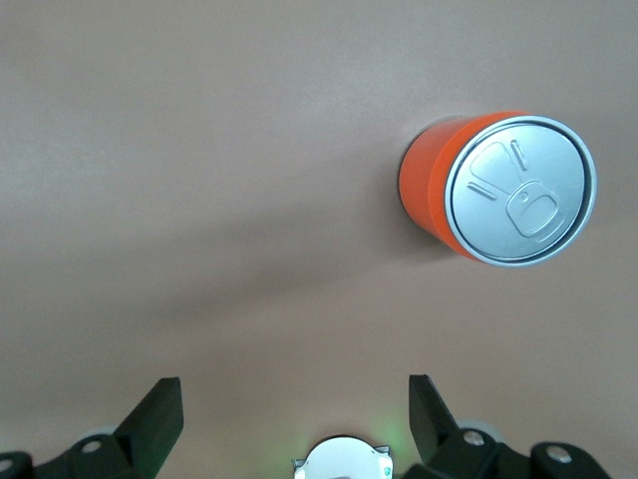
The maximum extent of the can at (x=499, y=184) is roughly 24cm.
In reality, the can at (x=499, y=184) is 16cm wide.
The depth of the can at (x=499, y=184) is 41cm.
